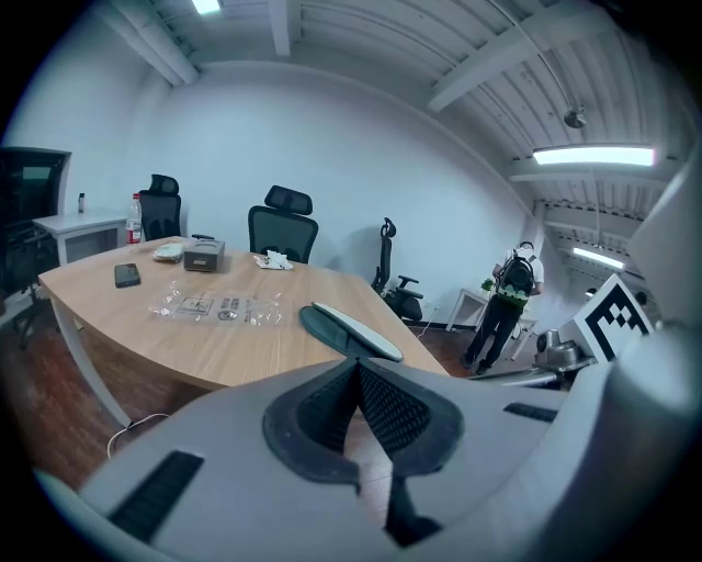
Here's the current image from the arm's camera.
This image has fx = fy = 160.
Locate the person with one point. (506, 302)
